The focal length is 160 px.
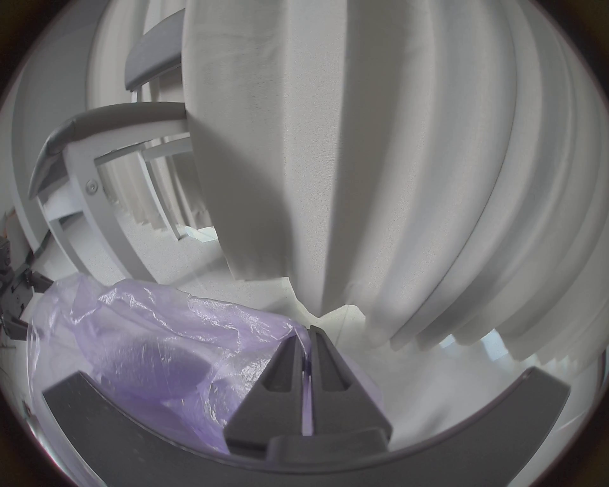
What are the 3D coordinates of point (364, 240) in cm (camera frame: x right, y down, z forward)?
(9.1, -0.6, 23.4)

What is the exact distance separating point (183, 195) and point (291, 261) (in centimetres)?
49.9

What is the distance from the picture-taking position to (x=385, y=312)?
24.2 cm

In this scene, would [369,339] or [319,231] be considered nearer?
[319,231]

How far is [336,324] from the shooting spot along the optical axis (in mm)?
369

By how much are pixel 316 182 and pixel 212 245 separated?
21.13 inches

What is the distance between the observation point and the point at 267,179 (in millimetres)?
272

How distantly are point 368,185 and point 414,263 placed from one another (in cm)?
10.9

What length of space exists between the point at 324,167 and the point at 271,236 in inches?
8.69

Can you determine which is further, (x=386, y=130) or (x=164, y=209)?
(x=164, y=209)

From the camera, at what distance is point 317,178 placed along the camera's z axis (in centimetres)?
17.4

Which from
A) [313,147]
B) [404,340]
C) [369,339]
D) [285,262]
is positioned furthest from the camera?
[285,262]

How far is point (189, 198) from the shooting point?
20.32 inches

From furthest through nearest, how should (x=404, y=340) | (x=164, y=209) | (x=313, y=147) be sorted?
(x=164, y=209) > (x=404, y=340) > (x=313, y=147)

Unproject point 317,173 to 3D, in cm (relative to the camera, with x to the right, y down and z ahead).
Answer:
(1.6, -7.9, 17.3)

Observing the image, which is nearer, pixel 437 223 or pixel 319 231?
pixel 437 223

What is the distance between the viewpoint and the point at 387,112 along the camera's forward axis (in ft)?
0.413

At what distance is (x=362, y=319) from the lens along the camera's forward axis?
0.372 meters

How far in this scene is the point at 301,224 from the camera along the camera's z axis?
247mm

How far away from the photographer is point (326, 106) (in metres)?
0.124

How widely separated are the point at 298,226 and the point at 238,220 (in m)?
0.132

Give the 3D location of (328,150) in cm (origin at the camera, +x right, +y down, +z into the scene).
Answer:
(2.5, -9.1, 14.4)

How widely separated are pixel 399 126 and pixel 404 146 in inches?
0.89
